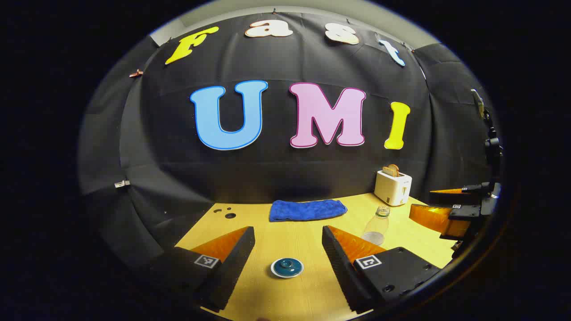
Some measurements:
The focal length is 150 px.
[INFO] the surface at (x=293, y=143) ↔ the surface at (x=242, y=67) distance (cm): 45.3
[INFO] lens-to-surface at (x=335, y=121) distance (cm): 55.2
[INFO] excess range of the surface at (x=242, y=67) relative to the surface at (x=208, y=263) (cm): 39.2
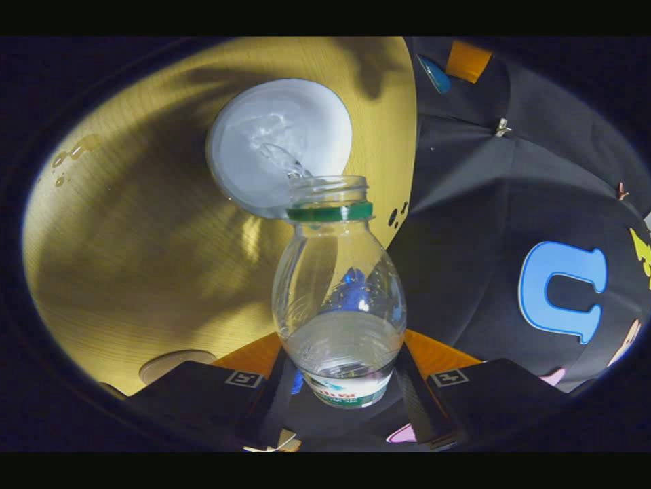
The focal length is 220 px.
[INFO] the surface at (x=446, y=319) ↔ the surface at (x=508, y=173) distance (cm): 43.7
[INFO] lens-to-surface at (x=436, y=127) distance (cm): 46.9
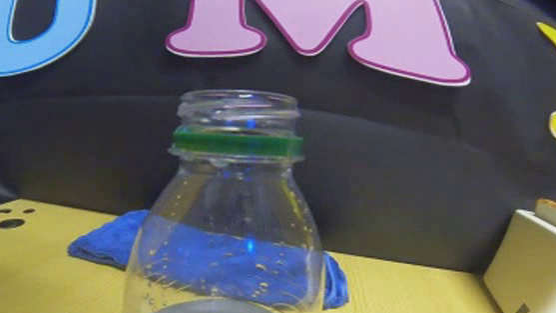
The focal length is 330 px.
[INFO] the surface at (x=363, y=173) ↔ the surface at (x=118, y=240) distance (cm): 31.0
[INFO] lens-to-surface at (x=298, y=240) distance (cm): 9.1
